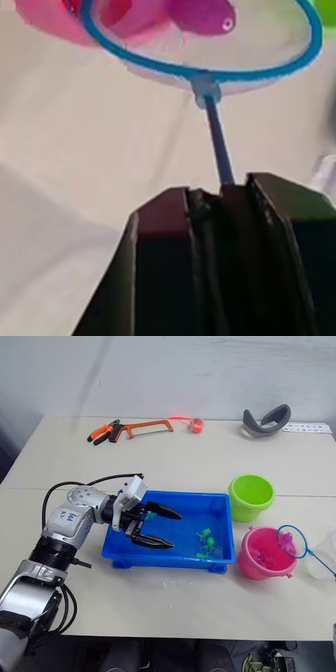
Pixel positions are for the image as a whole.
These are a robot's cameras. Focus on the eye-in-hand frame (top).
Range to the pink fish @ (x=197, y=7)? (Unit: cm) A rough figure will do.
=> 20 centimeters.
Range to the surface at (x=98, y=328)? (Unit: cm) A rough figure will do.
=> 7 centimeters.
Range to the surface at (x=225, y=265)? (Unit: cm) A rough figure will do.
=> 7 centimeters.
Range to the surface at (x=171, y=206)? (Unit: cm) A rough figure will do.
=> 8 centimeters.
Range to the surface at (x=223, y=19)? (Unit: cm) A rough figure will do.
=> 21 centimeters.
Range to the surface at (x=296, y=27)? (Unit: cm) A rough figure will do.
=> 21 centimeters.
